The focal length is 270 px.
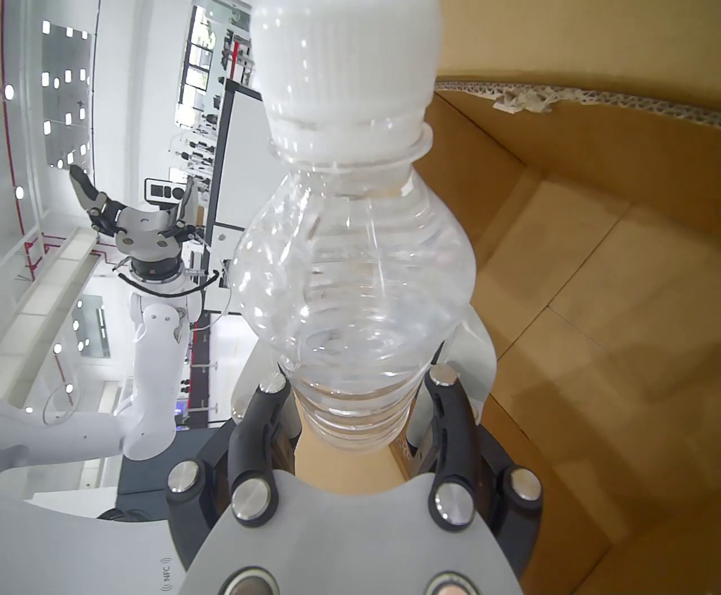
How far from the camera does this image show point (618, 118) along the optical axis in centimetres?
11.7

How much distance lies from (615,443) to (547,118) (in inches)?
9.77

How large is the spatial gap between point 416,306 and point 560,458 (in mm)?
269

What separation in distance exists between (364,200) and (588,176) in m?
0.261

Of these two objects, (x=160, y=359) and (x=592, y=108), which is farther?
(x=160, y=359)

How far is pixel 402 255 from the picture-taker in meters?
0.070

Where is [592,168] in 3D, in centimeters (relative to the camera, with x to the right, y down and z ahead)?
(18.4, -10.0, 19.8)

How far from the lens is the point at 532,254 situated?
27.8 cm

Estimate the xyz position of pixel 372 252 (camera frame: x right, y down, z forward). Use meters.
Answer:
(0.004, -0.011, 0.069)

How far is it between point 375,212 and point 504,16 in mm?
165

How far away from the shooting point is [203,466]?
2.78 inches

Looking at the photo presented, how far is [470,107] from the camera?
0.207m

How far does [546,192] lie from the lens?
0.890ft

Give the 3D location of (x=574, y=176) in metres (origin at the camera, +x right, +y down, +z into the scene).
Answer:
(0.203, -0.111, 0.239)

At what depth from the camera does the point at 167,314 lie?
43.8 centimetres

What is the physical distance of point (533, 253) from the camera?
27.7 centimetres

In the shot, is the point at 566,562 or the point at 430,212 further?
the point at 566,562

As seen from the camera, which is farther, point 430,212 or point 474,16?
point 474,16

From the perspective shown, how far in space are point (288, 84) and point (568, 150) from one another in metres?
0.228

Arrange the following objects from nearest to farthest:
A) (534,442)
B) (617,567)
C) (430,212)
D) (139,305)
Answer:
1. (430,212)
2. (617,567)
3. (534,442)
4. (139,305)

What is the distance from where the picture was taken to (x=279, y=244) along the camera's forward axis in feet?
0.240

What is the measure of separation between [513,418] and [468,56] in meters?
0.313

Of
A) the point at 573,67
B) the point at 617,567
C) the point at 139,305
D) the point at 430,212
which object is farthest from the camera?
the point at 139,305
